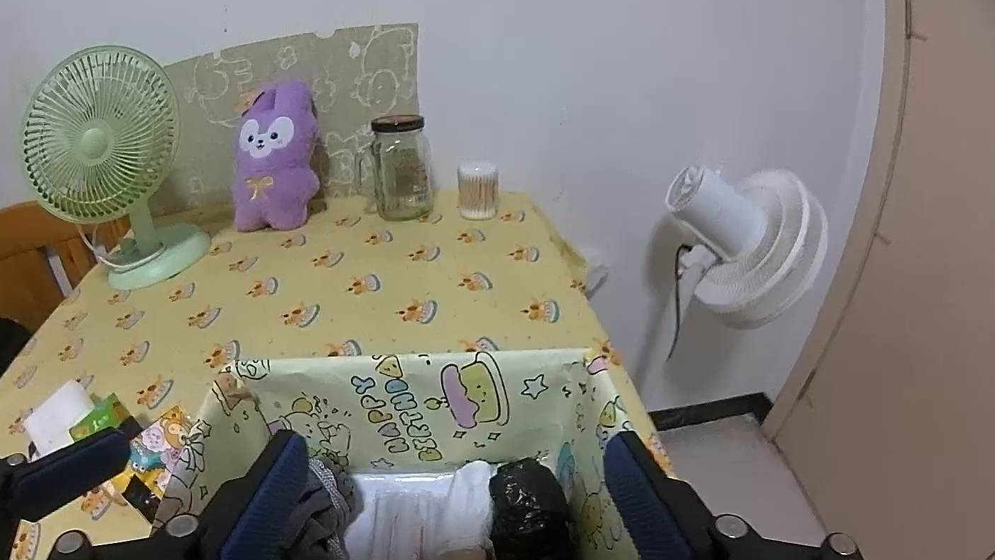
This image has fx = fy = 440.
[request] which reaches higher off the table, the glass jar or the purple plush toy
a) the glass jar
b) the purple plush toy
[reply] b)
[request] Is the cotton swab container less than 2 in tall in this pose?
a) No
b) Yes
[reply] a)
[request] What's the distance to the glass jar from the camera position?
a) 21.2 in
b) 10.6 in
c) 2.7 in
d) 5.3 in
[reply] a)
